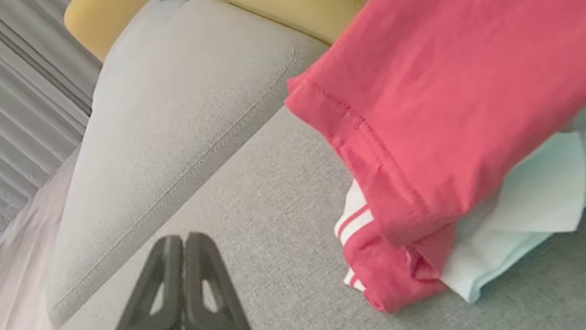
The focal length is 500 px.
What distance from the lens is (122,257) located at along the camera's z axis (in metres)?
0.63

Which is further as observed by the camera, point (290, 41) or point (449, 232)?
point (290, 41)

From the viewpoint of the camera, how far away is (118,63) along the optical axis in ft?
5.69

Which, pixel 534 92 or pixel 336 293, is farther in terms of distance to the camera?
pixel 336 293

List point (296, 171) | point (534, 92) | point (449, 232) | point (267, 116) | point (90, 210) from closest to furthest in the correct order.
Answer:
point (534, 92)
point (449, 232)
point (296, 171)
point (267, 116)
point (90, 210)

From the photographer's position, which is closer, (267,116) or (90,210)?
(267,116)

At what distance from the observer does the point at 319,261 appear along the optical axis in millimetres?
253

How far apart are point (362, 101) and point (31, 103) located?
3882 mm

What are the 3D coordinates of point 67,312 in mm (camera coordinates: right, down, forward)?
(-316, 209, 644)

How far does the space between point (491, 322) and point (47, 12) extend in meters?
3.86

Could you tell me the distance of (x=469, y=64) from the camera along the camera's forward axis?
0.20m

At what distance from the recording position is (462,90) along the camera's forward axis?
0.632 feet

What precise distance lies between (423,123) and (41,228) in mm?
2989

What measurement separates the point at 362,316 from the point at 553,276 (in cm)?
7.0

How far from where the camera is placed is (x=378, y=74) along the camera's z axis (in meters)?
0.23

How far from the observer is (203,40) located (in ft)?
3.11

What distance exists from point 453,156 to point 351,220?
0.06 meters

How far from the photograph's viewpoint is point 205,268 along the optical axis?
0.301 feet

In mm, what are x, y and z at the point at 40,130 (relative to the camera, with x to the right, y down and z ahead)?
(-1955, -292, 3606)

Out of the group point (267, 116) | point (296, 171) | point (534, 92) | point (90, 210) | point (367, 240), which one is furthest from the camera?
point (90, 210)

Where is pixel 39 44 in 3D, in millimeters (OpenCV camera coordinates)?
(-1845, -905, 3430)

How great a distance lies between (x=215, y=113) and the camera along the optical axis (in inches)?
25.55

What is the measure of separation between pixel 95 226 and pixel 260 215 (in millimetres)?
442
